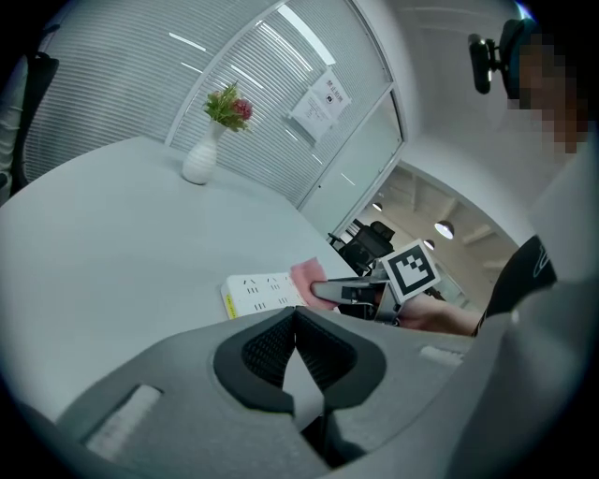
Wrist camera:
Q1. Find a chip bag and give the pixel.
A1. Not visible

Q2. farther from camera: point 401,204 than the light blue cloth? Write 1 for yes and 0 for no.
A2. Not in view

Q3. Give the pixel coordinates of the cloth.
A3. 307,276

Q4. How far does point 363,182 sit from point 346,140, in millimeters?
A4. 761

Q5. At which pixel can you see any strip, and how far away, in millimeters?
A5. 257,293, 182 mm

